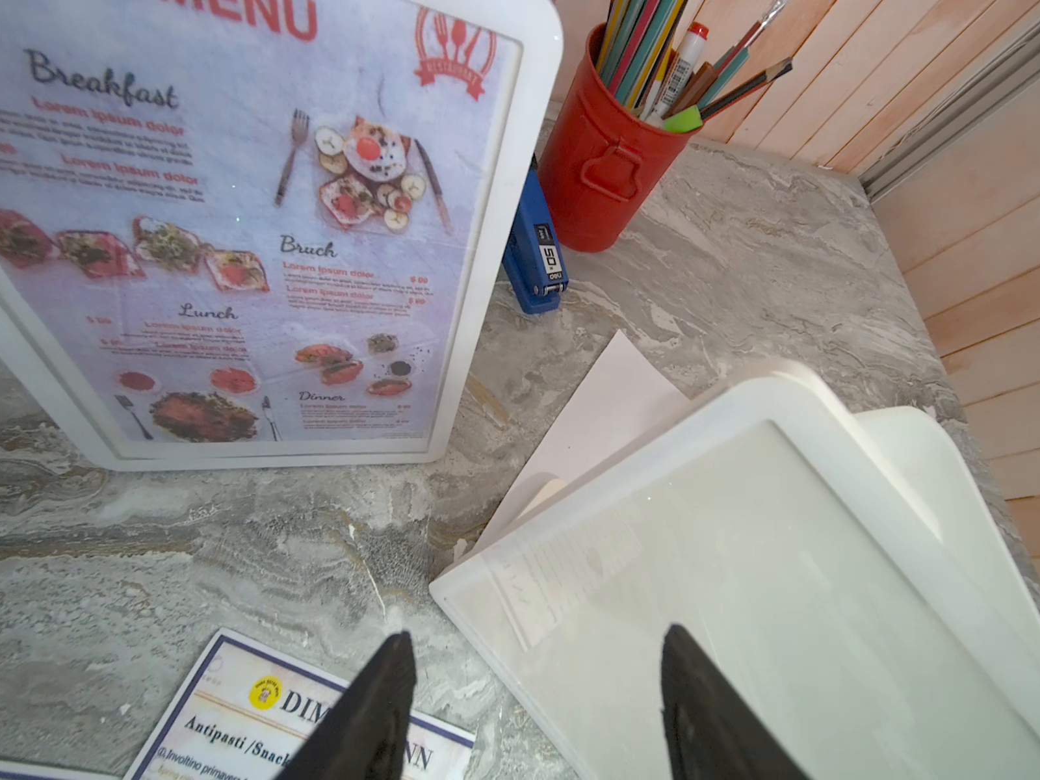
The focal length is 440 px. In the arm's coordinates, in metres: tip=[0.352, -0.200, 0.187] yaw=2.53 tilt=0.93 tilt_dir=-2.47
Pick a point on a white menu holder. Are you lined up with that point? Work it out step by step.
White menu holder: pixel (792, 526)
Where the gripper would land if it went straight down: (427, 620)
Error right in the image ~ 0.051 m
Error up in the image ~ 0.022 m
Image right, in the arm's axes = (cos(yaw), sin(yaw)) = (cos(2.53), sin(2.53)) = (-0.819, 0.574)
Image up, in the arm's axes = (-sin(yaw), cos(yaw)) = (-0.574, -0.819)
Move = error right * image right + error up * image up = 0.051 * (-0.819, 0.574) + 0.022 * (-0.574, -0.819) = (-0.054, 0.011) m
Goal = tip + move = (0.352, -0.200) + (-0.054, 0.011) = (0.298, -0.189) m
Distance to move = sqrt((-0.054)**2 + 0.011**2) = 0.055 m
Lined up (within 0.02 m)? 0.055 >= 0.02, so no
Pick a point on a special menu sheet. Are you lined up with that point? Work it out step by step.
Special menu sheet: pixel (216, 171)
Where the gripper would land if it went straight down: (427, 620)
Error right in the image ~ -0.089 m
Error up in the image ~ 0.111 m
Image right, in the arm's axes = (cos(yaw), sin(yaw)) = (cos(2.53), sin(2.53)) = (-0.819, 0.574)
Image up, in the arm's axes = (-sin(yaw), cos(yaw)) = (-0.574, -0.819)
Move = error right * image right + error up * image up = -0.089 * (-0.819, 0.574) + 0.111 * (-0.574, -0.819) = (0.009, -0.142) m
Goal = tip + move = (0.352, -0.200) + (0.009, -0.142) = (0.361, -0.342) m
Distance to move = sqrt(0.009**2 + (-0.142)**2) = 0.142 m
Lined up (within 0.02 m)? 0.142 >= 0.02, so no
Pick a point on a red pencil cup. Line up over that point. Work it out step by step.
Red pencil cup: pixel (606, 158)
Where the gripper would land if it went straight down: (427, 620)
Error right in the image ~ 0.080 m
Error up in the image ~ 0.260 m
Image right, in the arm's axes = (cos(yaw), sin(yaw)) = (cos(2.53), sin(2.53)) = (-0.819, 0.574)
Image up, in the arm's axes = (-sin(yaw), cos(yaw)) = (-0.574, -0.819)
Move = error right * image right + error up * image up = 0.080 * (-0.819, 0.574) + 0.260 * (-0.574, -0.819) = (-0.215, -0.167) m
Goal = tip + move = (0.352, -0.200) + (-0.215, -0.167) = (0.137, -0.367) m
Distance to move = sqrt((-0.215)**2 + (-0.167)**2) = 0.272 m
Lined up before moving (within 0.02 m)? 0.272 >= 0.02, so no
